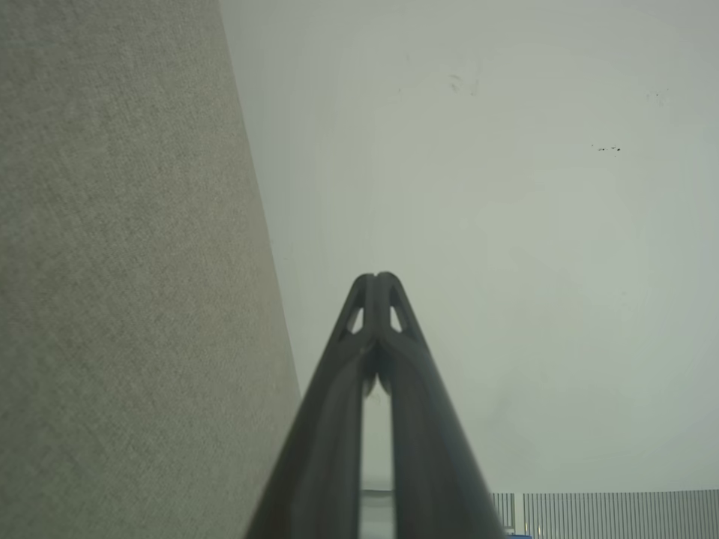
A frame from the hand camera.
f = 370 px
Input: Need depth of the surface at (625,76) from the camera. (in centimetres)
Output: Maybe 47.7 cm.
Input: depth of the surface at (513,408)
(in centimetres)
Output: 90.6 cm from the camera.
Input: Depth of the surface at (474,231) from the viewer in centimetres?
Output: Estimated at 64.3 cm.
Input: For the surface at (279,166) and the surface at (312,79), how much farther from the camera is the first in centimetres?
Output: It's 7.9 cm deeper.
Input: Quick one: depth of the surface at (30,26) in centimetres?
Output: Roughly 14.1 cm from the viewpoint.
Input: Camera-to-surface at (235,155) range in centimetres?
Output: Its depth is about 32.6 cm.
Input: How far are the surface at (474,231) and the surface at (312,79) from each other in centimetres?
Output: Around 36.0 cm.
